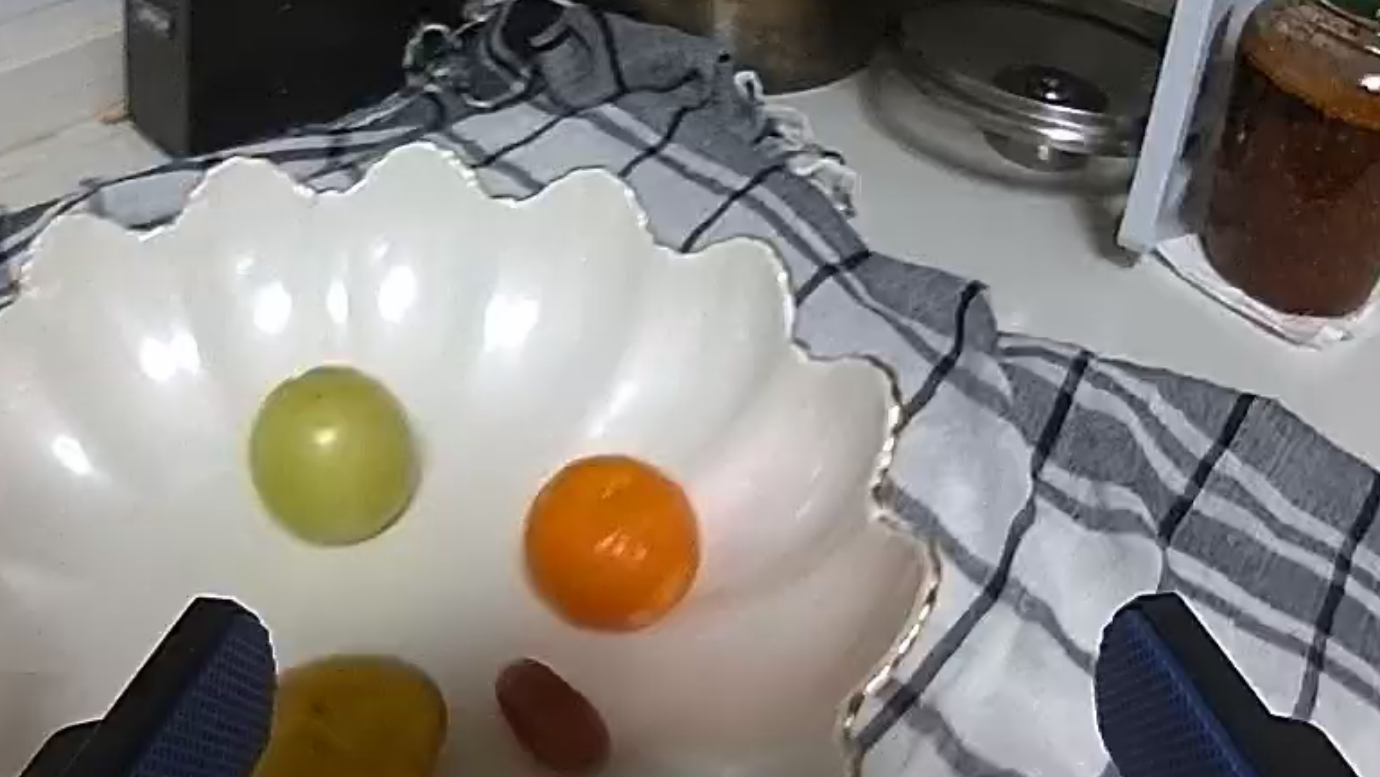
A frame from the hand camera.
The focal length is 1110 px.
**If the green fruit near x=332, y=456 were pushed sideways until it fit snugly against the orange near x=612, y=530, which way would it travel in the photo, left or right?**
right

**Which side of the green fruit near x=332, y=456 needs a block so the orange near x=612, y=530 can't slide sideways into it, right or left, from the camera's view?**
right

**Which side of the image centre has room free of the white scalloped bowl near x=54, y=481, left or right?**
right

